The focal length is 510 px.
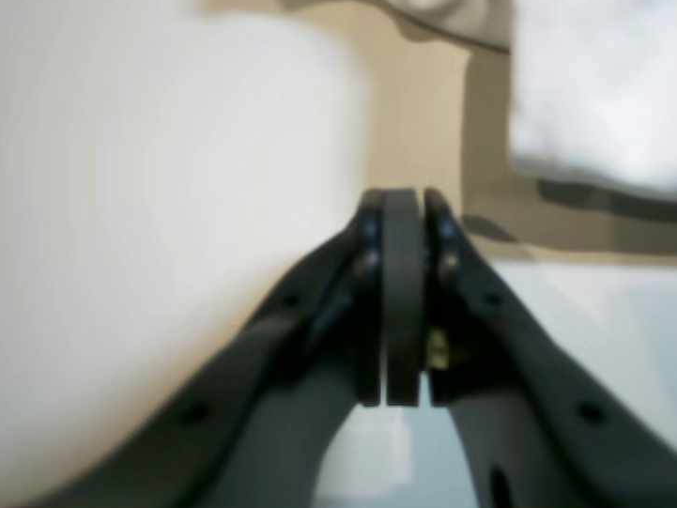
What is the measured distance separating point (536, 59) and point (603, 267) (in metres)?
0.06

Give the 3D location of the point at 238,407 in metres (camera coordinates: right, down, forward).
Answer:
(-0.012, 0.019, 0.066)

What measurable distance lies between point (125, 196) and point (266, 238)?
45 millimetres

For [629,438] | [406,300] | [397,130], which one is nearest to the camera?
[629,438]

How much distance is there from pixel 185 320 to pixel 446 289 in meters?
0.09

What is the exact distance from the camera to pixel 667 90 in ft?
0.35

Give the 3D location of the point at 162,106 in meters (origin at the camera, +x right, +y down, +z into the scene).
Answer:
(-0.050, -0.043, 0.154)

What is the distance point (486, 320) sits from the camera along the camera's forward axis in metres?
0.08

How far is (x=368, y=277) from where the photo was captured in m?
0.10

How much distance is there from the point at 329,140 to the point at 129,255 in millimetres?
69

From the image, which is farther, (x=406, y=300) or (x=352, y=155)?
(x=352, y=155)

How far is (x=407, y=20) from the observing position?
5.31 inches

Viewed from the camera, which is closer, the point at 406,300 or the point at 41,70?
the point at 406,300

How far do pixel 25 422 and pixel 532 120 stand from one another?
0.570 ft

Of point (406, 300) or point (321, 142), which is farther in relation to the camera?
point (321, 142)

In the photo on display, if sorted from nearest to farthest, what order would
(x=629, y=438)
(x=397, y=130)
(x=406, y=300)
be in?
(x=629, y=438)
(x=406, y=300)
(x=397, y=130)

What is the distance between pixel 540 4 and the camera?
105mm

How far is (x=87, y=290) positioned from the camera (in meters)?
0.16

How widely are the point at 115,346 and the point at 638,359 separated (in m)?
0.15

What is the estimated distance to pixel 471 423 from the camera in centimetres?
8.8

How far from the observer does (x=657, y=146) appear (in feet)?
0.34

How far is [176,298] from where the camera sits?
15.6 centimetres

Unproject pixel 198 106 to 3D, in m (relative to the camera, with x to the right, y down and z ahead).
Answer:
(-0.039, -0.042, 0.151)
